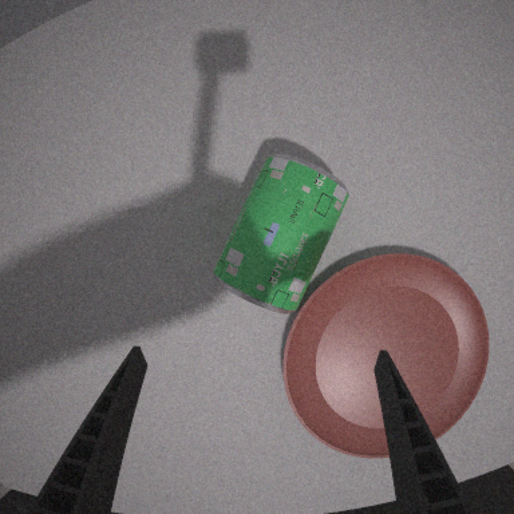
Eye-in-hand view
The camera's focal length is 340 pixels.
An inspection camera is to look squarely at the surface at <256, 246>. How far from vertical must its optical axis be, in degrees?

Roughly 16 degrees.

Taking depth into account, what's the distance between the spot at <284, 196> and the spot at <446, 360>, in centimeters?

Roughly 23 centimetres.

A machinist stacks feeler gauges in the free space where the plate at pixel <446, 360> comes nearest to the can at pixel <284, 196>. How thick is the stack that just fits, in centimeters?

Roughly 1 centimetre.

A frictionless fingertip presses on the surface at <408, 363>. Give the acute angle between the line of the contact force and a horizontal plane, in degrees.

Roughly 90 degrees.

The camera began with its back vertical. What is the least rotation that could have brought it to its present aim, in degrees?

Roughly 84 degrees.

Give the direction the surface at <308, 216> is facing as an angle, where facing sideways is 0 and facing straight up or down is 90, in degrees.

Roughly 67 degrees.

